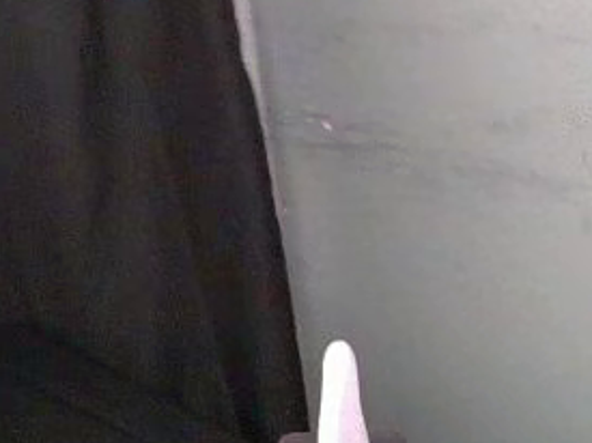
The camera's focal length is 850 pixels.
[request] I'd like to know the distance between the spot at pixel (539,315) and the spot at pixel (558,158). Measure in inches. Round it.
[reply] roughly 6 in
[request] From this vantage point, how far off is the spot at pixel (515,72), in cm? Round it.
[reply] roughly 76 cm
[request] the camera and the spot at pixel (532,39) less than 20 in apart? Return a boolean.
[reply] false
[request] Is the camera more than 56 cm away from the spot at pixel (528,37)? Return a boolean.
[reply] true
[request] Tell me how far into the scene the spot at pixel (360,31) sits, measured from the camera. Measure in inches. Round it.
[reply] roughly 34 in
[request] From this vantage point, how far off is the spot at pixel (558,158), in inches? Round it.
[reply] roughly 30 in
